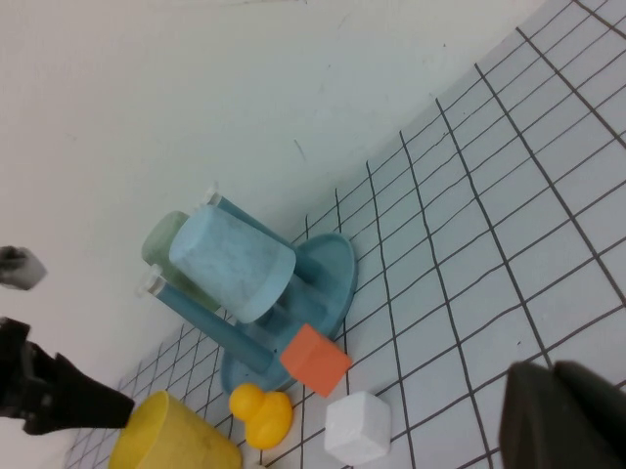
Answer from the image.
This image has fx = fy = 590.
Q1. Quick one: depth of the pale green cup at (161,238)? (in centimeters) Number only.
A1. 52.4

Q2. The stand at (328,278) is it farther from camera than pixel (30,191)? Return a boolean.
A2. false

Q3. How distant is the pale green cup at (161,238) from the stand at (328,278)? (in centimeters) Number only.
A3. 15.3

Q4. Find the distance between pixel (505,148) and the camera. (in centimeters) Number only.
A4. 43.0

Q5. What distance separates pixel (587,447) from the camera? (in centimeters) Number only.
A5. 8.4

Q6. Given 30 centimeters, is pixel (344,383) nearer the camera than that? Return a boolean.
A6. false

